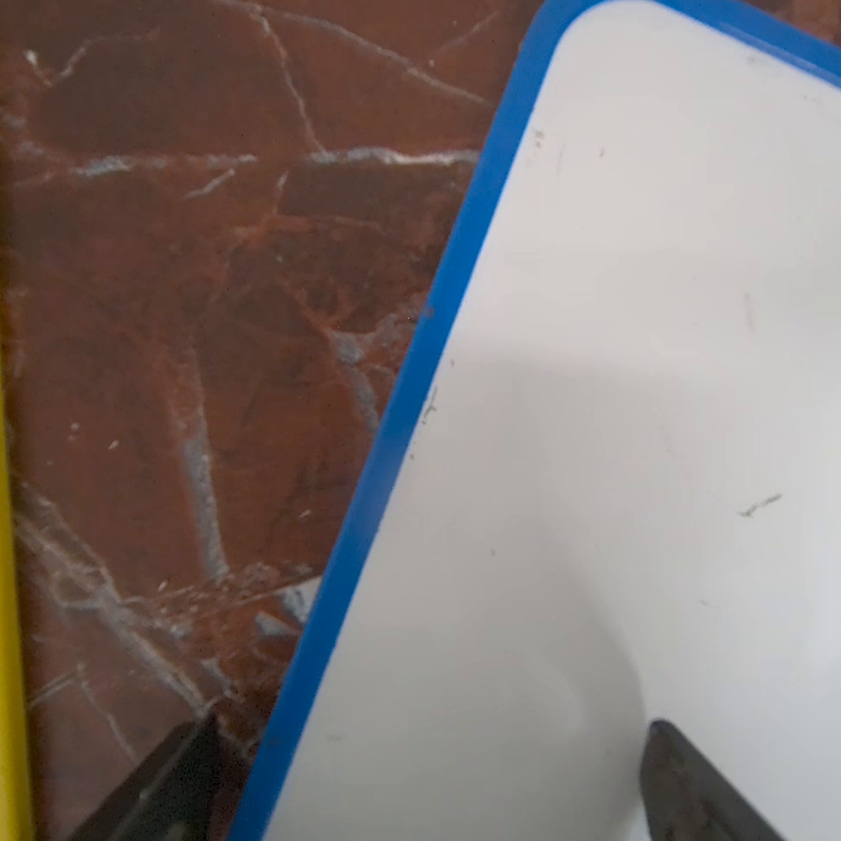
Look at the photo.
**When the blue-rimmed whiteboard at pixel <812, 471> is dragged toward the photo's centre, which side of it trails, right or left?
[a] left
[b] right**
b

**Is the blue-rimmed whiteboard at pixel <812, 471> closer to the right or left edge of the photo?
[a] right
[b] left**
a

